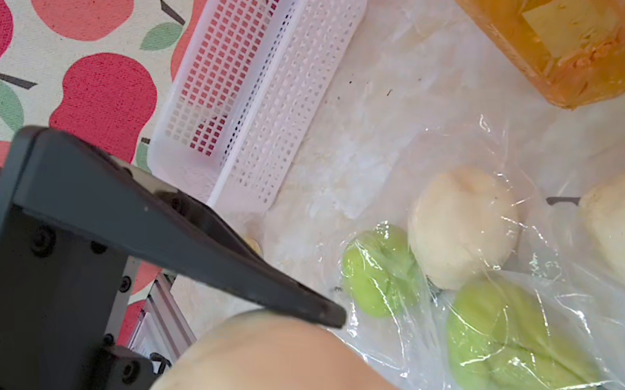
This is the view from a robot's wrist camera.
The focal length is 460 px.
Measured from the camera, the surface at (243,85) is 29.3 in away.
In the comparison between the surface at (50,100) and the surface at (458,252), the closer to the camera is the surface at (458,252).
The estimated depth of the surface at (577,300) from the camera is 12.7 in.
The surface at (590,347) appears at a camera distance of 12.1 in.
